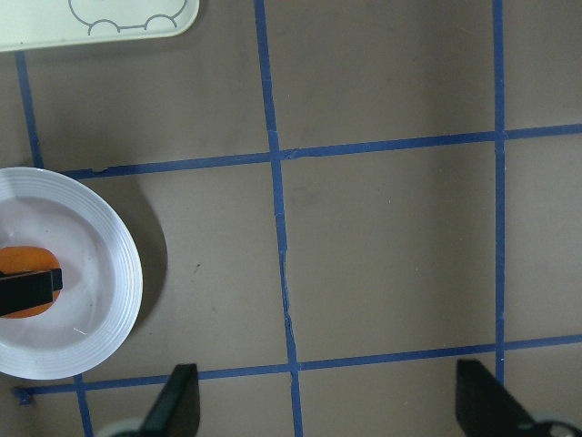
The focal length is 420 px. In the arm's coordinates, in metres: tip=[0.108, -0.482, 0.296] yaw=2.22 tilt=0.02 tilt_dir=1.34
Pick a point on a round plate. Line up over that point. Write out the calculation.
Round plate: at (49, 211)
Going straight down, the gripper lands at: (301, 242)
Gap right in the image ≈ -0.260 m
Gap up in the image ≈ 0.040 m
Image right, in the arm's axes = (cos(yaw), sin(yaw)) = (cos(2.22), sin(2.22)) = (-0.605, 0.797)
Image up, in the arm's axes = (-sin(yaw), cos(yaw)) = (-0.797, -0.605)
Move = gap right × image right + gap up × image up = -0.260 × (-0.605, 0.797) + 0.040 × (-0.797, -0.605) = (0.125, -0.231) m
New position = tip + move = (0.108, -0.482) + (0.125, -0.231) = (0.233, -0.713) m
Length of the move = √(0.125² + (-0.231)²) = 0.263 m
Lined up before the move (within 0.02 m)? 0.263 ≥ 0.02, so no
